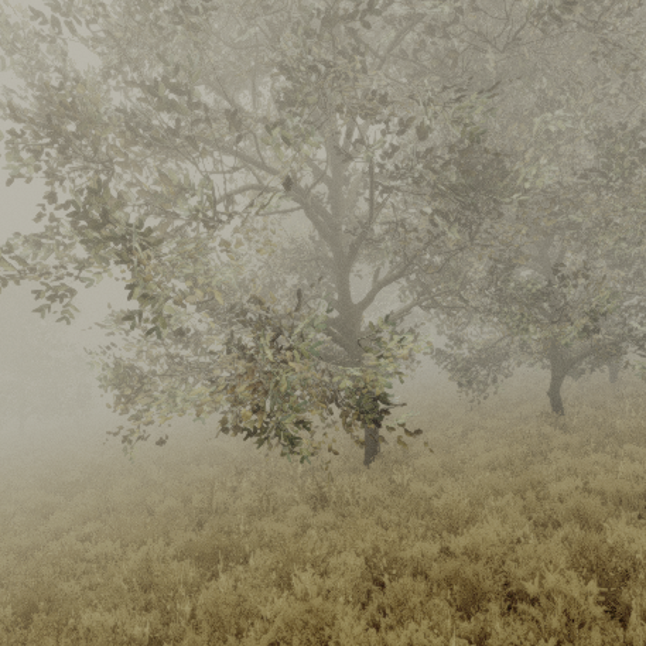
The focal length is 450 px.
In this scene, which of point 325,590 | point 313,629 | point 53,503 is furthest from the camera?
point 53,503

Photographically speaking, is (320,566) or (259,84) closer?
(320,566)

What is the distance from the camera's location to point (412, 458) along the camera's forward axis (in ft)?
35.5

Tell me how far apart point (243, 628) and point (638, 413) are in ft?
37.7

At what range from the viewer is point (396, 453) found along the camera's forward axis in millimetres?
10525

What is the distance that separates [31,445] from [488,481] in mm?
26384

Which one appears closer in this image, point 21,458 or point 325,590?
point 325,590

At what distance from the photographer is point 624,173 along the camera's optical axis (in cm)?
928

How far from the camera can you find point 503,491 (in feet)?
24.6

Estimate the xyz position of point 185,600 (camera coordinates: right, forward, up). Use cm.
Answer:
(-161, 514, -328)

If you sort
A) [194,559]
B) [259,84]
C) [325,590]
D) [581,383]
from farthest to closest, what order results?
[581,383] → [259,84] → [194,559] → [325,590]

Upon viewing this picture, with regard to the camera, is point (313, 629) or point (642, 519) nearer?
point (313, 629)

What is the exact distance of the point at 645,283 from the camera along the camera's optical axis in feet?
43.5

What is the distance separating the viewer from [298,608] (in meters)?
4.43

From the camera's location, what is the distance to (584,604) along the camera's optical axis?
391cm

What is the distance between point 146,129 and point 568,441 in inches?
398

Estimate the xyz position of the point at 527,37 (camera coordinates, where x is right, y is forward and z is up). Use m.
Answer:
(4.94, 11.26, 6.79)

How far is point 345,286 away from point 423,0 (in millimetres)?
5761

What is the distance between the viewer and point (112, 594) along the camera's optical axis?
18.3ft

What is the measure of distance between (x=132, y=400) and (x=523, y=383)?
18.9m

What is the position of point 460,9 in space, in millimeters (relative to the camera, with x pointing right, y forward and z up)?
(2160, 7404, 4870)

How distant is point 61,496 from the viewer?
37.8ft

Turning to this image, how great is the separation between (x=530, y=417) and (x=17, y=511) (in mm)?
14794
